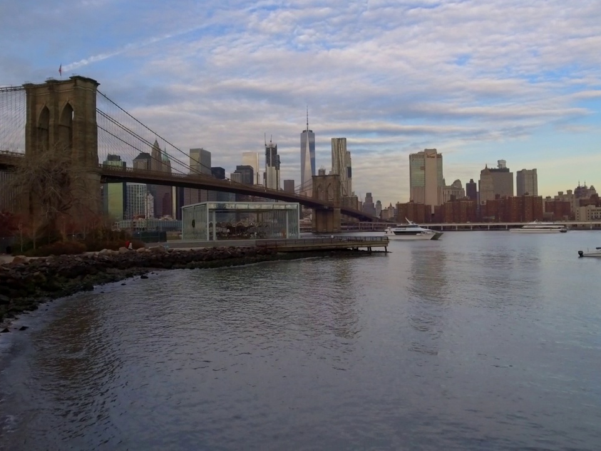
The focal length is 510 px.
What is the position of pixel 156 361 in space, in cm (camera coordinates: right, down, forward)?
(-357, 338, 1270)

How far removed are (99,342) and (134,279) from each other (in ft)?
55.6

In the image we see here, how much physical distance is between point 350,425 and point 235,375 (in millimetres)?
3605

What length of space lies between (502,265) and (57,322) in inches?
1407

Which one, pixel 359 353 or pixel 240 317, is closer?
pixel 359 353

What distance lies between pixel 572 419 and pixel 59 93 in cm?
5658

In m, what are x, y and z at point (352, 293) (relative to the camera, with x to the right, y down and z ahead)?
(2.59, 3.37, 25.41)

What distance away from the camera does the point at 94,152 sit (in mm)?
53730

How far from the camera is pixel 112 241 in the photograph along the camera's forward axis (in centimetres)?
4399

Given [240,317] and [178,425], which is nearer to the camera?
[178,425]

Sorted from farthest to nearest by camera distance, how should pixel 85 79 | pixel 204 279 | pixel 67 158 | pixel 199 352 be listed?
pixel 85 79 → pixel 67 158 → pixel 204 279 → pixel 199 352

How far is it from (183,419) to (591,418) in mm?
7327

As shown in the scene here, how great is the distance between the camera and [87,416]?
919 centimetres

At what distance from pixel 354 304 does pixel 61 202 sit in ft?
87.2

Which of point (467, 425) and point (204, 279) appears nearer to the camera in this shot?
point (467, 425)

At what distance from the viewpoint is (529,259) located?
50524 millimetres

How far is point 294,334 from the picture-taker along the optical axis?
1580 cm

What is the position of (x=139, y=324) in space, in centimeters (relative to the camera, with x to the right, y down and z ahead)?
(-541, 332, 1722)

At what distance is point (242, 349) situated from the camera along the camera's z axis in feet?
45.9

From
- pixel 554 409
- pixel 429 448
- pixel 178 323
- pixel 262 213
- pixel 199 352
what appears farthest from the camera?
pixel 262 213

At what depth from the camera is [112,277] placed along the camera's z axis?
30.3 metres

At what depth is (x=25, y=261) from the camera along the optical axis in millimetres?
29757

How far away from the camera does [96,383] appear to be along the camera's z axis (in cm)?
1095
